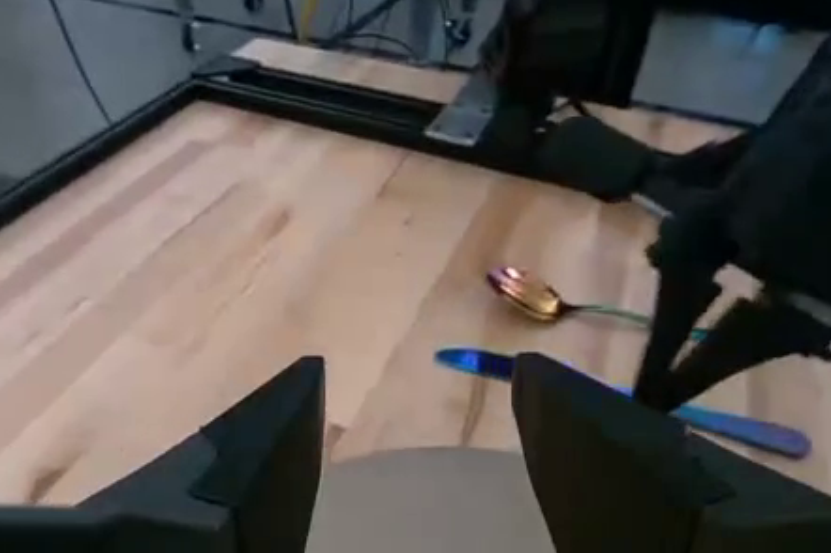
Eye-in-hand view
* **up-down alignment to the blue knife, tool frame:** Down 6.2 inches.
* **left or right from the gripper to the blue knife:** Right.
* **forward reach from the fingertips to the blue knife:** 8.5 inches.
